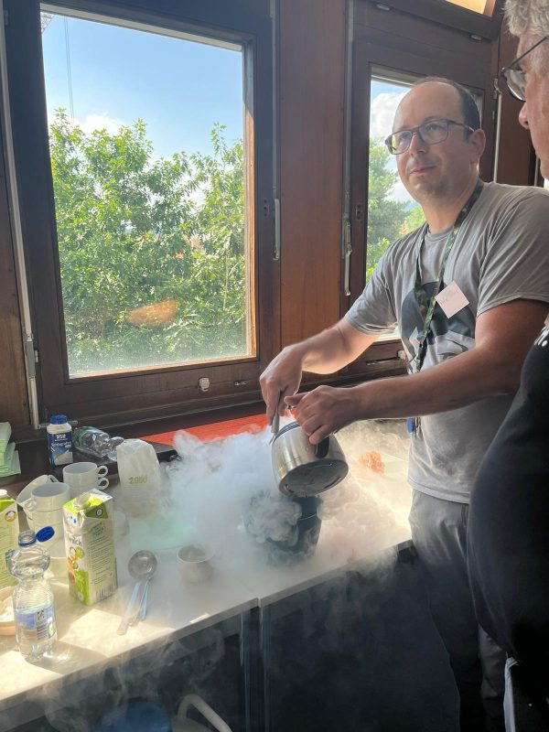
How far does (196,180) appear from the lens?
6.00 feet

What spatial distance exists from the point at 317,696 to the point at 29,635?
0.79m

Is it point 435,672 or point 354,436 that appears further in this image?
point 354,436

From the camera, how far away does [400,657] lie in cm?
139

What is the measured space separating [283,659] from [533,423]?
90 centimetres

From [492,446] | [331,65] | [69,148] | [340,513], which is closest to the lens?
[492,446]

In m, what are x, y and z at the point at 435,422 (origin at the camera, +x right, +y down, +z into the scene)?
(0.37, 0.13, 1.15)

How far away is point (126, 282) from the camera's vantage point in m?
1.75

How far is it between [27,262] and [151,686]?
1.21 metres

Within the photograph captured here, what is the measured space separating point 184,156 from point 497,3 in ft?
5.99

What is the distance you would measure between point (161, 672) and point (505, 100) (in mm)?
2920

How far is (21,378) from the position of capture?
1.58 metres

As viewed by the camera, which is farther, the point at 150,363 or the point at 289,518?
the point at 150,363

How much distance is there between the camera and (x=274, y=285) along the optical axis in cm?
204

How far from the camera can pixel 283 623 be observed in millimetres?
1134

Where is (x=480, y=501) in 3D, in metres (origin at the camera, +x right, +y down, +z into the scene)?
(0.27, 0.17, 0.65)

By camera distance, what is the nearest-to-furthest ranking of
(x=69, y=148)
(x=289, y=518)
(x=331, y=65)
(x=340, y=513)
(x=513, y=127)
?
(x=289, y=518), (x=340, y=513), (x=69, y=148), (x=331, y=65), (x=513, y=127)

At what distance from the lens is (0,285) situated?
1521mm

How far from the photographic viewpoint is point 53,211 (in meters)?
1.58

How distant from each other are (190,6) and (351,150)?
799 mm

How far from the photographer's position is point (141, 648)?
2.76ft

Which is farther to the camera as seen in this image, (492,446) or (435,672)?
(435,672)

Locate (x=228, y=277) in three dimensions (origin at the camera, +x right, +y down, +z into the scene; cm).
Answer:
(-18, -34, 197)
